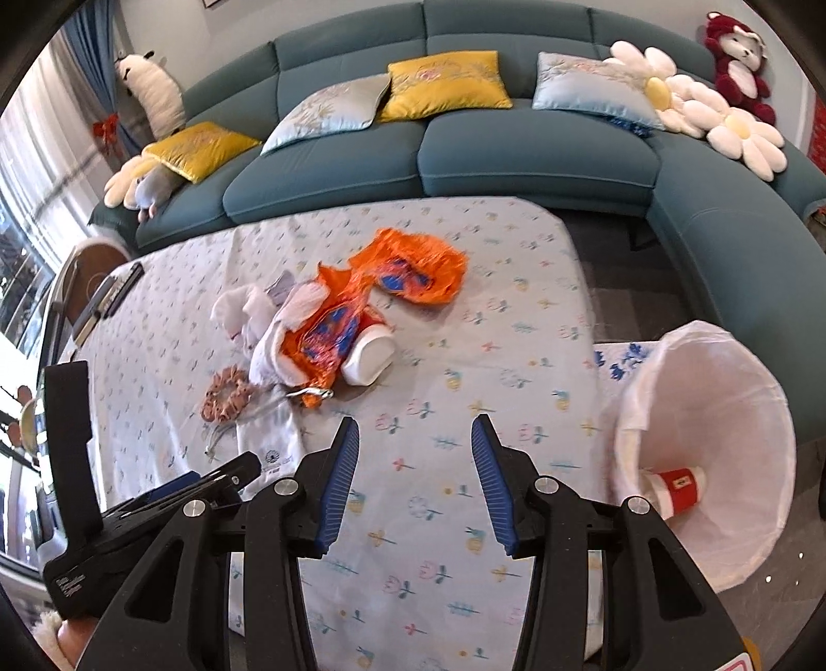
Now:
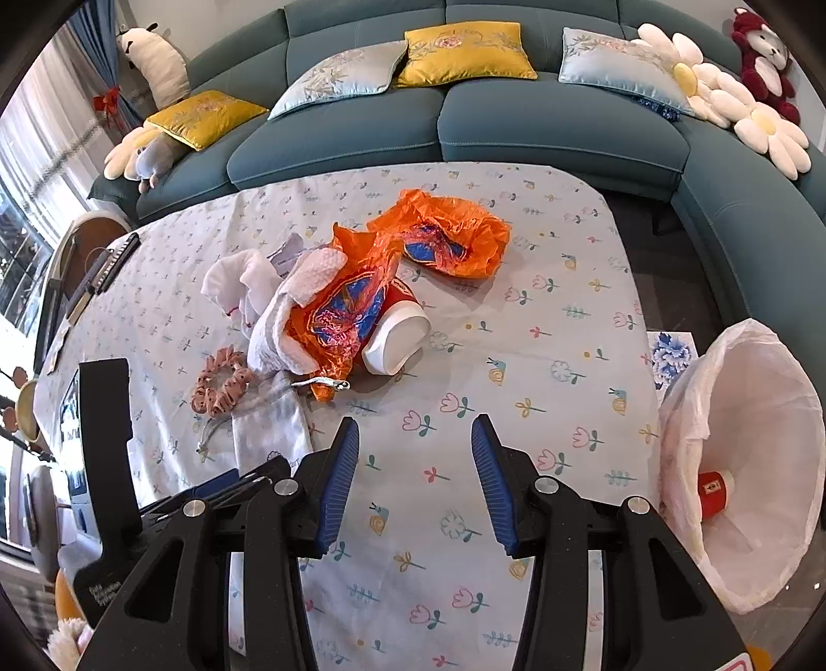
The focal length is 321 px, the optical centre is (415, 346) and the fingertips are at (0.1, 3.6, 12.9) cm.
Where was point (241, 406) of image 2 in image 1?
[244, 414]
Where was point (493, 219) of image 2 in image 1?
[452, 252]
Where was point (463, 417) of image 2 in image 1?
[425, 418]
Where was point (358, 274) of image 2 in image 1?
[338, 304]
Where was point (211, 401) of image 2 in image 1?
[218, 410]
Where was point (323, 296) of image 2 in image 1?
[311, 322]
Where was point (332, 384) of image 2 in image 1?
[318, 393]
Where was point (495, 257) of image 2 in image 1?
[453, 285]
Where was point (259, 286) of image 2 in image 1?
[258, 314]
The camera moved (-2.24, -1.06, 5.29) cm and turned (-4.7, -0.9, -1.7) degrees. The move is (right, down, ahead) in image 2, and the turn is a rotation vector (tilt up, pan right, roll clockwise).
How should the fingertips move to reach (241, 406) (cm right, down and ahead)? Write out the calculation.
Same point in image 1: (244, 414)
Lens distortion: too large to triangulate
Depth by eye ≈ 24.7 cm
Right of the camera ≈ -15.1 cm
Down from the camera ≈ 5.2 cm
From the fingertips = (right, down, depth) − fingertips = (-15.1, 5.2, 24.7) − (0.1, 3.6, 12.9) = (-15.2, 1.6, 11.8) cm
Would the fingertips close on that exact spot? no
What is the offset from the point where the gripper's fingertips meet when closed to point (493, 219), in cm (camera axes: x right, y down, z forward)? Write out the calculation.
Same point in image 1: (452, 252)
Lens distortion: too large to triangulate
Depth by eye ≈ 26.6 cm
Right of the camera ≈ 7.0 cm
Down from the camera ≈ -11.4 cm
From the fingertips = (right, down, depth) − fingertips = (7.0, -11.4, 26.6) − (0.1, 3.6, 12.9) = (6.9, -15.0, 13.7) cm
Would the fingertips close on that exact spot? no
